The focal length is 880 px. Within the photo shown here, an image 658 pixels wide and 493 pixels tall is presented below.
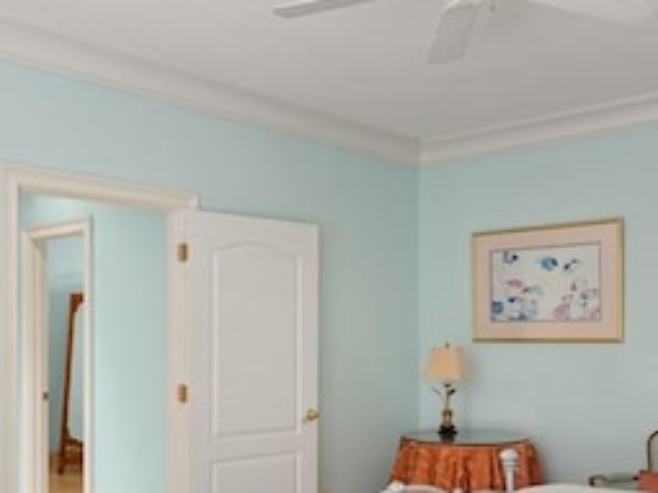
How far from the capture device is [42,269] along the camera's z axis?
6029mm

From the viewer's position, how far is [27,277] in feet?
19.6

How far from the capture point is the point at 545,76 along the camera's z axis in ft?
14.1

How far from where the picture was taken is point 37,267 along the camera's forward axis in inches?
236

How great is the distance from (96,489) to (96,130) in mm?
2339

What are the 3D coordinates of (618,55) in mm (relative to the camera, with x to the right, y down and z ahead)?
(1264, -817, 4031)

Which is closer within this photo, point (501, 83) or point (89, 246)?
point (501, 83)

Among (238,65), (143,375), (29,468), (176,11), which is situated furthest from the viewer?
(29,468)

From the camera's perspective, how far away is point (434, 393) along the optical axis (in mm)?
5504

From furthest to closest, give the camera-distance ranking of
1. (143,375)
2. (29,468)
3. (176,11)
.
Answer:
(29,468) → (143,375) → (176,11)

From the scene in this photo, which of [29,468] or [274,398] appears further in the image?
[29,468]

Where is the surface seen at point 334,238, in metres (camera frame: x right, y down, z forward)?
(0.03, -0.03, 5.13)

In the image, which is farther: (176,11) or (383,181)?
(383,181)

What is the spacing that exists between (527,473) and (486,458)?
33 cm

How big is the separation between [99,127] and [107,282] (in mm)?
1448

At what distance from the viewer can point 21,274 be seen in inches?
233

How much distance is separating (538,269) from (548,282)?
3.9 inches

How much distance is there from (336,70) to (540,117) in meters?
1.38

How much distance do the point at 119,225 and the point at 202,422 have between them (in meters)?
1.46

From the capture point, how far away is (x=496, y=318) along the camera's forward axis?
523 cm

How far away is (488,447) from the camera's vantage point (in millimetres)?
4498

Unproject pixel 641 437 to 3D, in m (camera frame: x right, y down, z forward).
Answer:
(1.65, 1.02, 4.58)

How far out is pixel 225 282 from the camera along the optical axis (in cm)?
442
